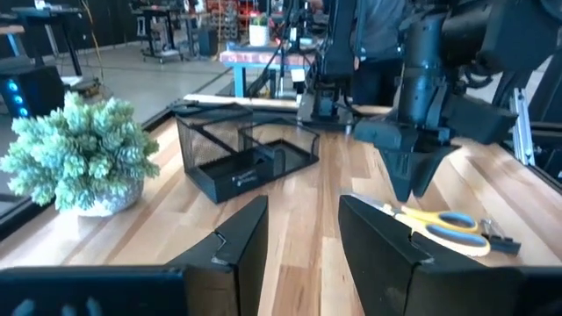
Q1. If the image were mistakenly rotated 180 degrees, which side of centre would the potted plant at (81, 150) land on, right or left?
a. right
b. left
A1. a

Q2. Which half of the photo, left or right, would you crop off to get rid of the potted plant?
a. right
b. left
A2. b

